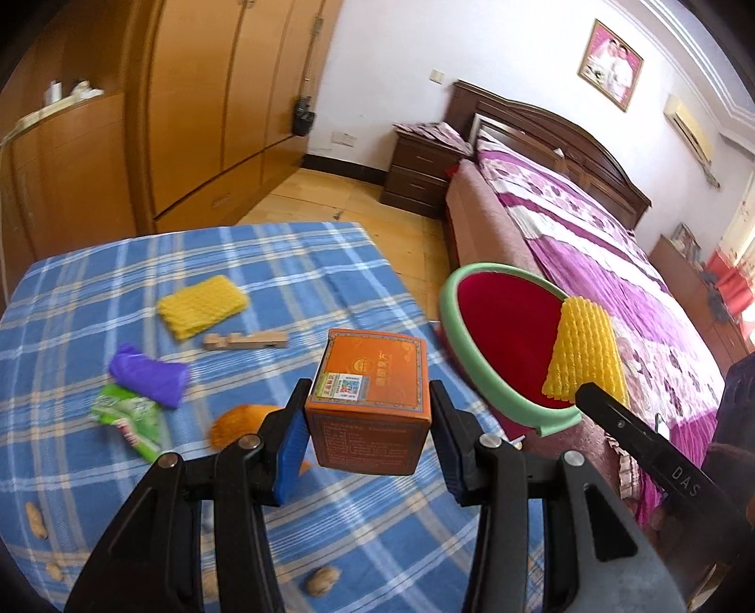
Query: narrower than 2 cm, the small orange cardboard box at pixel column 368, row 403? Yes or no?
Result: No
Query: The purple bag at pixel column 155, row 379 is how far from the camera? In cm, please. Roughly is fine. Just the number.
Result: 17
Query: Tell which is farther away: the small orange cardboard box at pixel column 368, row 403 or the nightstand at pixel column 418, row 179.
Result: nightstand
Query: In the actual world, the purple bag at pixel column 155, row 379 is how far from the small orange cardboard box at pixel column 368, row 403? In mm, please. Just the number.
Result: 181
